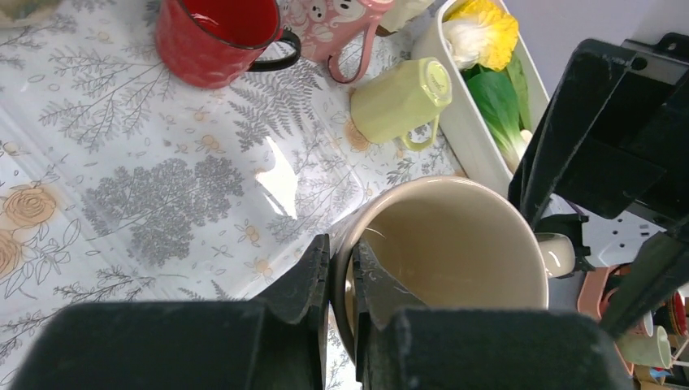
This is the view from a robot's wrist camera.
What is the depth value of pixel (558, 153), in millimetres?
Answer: 167 mm.
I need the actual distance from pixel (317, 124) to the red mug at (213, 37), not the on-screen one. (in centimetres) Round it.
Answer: 17 cm.
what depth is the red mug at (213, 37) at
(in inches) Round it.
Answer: 10 in.
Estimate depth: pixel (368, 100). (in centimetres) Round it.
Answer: 43 cm.
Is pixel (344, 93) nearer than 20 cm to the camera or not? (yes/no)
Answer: No.
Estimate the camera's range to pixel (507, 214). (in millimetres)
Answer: 153 mm.
